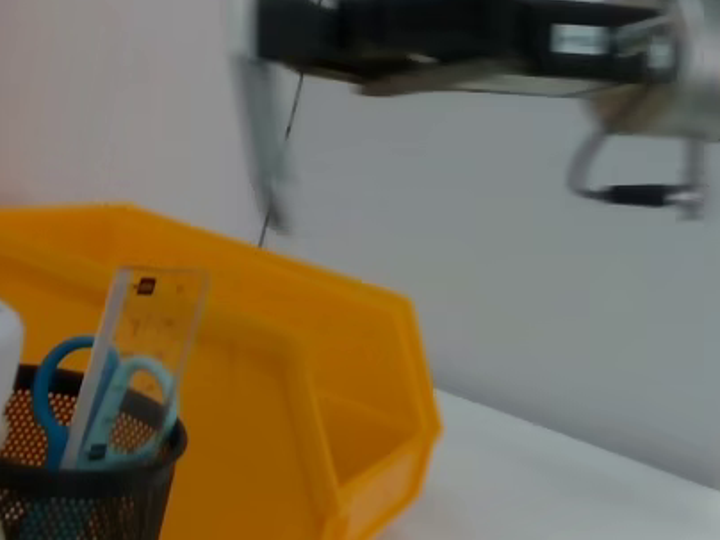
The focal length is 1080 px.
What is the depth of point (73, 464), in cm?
31.0
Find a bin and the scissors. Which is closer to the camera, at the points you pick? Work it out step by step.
Bin: pixel (312, 421), depth ~ 42.5 cm
Scissors: pixel (98, 453), depth ~ 31.2 cm
Depths: 31.2 < 42.5
Closer: scissors
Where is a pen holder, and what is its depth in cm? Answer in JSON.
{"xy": [82, 528], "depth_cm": 30.6}
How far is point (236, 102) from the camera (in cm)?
81.5
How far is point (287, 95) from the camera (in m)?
0.90
